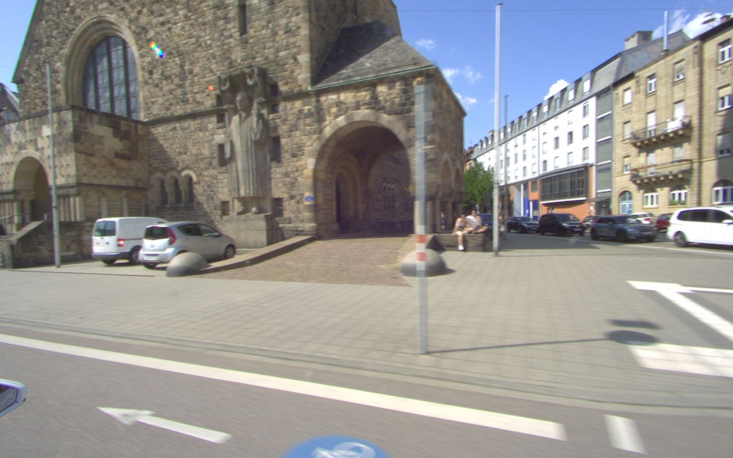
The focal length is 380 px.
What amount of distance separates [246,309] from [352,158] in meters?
14.3

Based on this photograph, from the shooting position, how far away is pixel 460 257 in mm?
12759

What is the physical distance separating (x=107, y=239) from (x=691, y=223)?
2403cm

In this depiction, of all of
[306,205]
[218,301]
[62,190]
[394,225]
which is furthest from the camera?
[394,225]

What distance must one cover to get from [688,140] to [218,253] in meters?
40.0

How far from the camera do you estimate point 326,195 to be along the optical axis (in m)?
17.7

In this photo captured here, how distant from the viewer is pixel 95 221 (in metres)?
18.2

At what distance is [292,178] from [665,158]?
122 feet

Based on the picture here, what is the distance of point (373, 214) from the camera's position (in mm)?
22966

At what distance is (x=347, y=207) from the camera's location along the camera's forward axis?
69.6 ft

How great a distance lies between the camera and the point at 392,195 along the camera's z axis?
32.2 metres

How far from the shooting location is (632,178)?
3962 centimetres

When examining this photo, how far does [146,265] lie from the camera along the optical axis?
44.2 ft

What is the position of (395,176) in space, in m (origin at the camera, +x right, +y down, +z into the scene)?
(2.39, -4.19, 31.93)

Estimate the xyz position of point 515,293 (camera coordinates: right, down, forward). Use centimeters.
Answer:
(296, 124, 755)

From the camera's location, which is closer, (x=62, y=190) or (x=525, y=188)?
(x=62, y=190)

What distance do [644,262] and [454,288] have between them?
711 centimetres

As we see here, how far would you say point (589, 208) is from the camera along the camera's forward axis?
49.1m

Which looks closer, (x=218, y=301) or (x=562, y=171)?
(x=218, y=301)

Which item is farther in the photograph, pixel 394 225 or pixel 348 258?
pixel 394 225

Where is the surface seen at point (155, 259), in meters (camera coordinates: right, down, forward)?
(-7.11, 1.00, 12.85)

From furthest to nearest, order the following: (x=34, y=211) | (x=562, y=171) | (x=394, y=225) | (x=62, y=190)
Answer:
(x=562, y=171)
(x=394, y=225)
(x=34, y=211)
(x=62, y=190)

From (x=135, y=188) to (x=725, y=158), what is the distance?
1672 inches
